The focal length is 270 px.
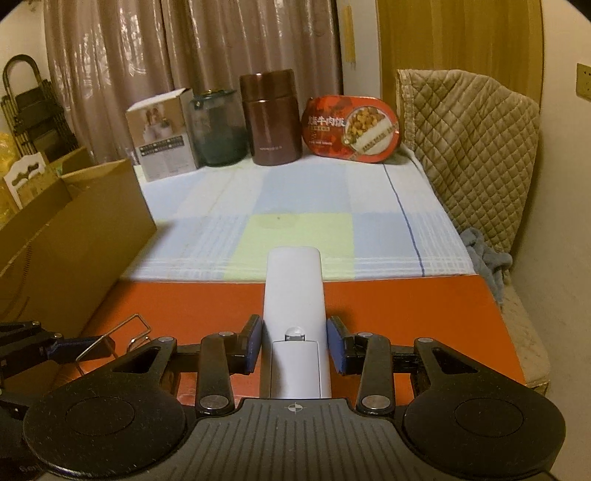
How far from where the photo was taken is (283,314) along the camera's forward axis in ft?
0.49

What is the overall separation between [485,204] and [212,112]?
0.69 m

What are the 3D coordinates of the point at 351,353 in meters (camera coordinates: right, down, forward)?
(0.021, 0.036, 0.098)

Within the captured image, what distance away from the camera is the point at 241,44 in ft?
3.53

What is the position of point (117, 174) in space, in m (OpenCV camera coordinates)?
(-0.240, -0.110, 0.306)

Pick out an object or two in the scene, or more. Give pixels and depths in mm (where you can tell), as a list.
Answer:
- brown flask (271, 118): 484 mm
- wire rack (110, 340)
- green jar (217, 128): 522 mm
- quilted cover (470, 148): 521 mm
- white remote control (294, 295): 159 mm
- small white carton (162, 136): 511 mm

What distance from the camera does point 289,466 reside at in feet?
0.13

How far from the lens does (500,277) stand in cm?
55.7

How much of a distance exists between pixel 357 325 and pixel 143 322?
0.738 feet

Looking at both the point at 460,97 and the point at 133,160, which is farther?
the point at 133,160

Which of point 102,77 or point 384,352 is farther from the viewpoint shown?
point 102,77

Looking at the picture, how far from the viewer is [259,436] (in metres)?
0.05

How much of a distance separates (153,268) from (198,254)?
66 mm

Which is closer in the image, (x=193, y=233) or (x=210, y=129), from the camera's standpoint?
(x=193, y=233)

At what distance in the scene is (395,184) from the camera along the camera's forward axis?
1.416 feet

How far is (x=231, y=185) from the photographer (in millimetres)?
493

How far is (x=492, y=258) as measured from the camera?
0.56 m

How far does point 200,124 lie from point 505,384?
612 mm
